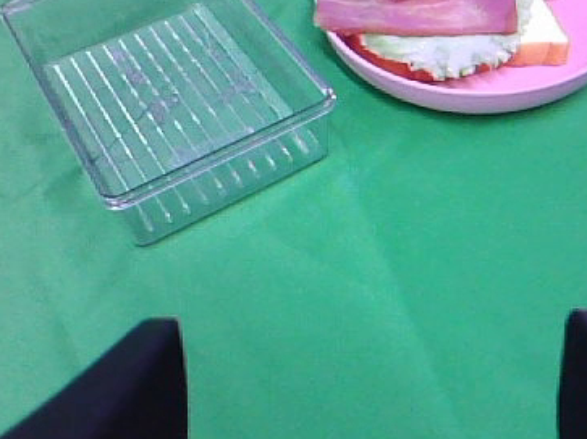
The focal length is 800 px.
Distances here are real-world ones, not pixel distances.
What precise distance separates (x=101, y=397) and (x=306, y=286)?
324 millimetres

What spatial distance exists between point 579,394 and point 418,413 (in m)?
0.27

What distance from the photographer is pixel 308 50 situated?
52.5 centimetres

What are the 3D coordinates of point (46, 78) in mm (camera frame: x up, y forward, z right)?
(84, 483, -145)

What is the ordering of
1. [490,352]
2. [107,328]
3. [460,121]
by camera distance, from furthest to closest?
1. [460,121]
2. [107,328]
3. [490,352]

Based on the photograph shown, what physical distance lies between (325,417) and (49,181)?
21.8 cm

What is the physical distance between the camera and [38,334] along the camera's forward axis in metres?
0.42

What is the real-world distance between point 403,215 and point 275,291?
82 millimetres

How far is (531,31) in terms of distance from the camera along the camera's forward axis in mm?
483

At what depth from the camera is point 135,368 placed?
0.10 metres

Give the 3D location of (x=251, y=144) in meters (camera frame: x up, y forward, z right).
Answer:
(0.040, 0.422, -0.022)

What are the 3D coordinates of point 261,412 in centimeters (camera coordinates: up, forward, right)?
(-8.9, 38.1, -1.4)

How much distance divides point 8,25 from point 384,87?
0.23 meters

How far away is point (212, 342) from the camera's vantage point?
1.328 ft

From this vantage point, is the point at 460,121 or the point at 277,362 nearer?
the point at 277,362

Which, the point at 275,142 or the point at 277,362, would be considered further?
the point at 275,142

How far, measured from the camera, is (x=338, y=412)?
37.7cm

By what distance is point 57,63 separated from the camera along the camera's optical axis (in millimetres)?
541

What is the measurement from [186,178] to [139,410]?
0.32 m

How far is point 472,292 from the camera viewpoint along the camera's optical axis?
406 millimetres

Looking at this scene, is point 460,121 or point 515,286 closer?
point 515,286

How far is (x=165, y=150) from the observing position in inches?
19.02

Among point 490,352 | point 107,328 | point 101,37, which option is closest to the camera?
point 490,352
